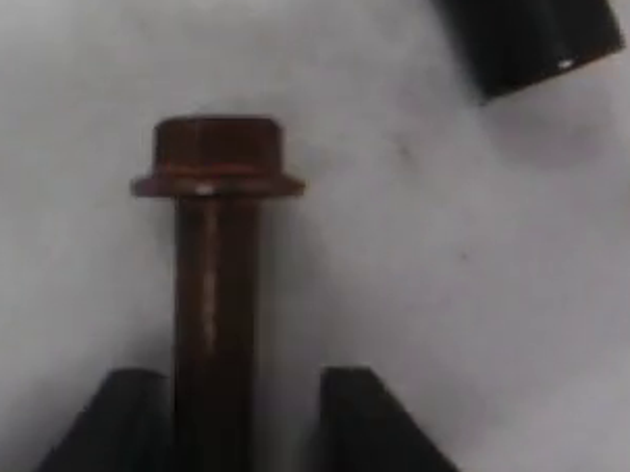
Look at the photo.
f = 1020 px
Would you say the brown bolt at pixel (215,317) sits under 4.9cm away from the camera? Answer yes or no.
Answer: no
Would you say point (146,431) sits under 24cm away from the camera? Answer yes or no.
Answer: yes
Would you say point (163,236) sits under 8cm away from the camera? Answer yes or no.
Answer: no
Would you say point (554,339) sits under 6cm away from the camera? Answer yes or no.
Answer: no
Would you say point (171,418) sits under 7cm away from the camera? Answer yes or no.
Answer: no
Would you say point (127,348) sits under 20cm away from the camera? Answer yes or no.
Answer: yes
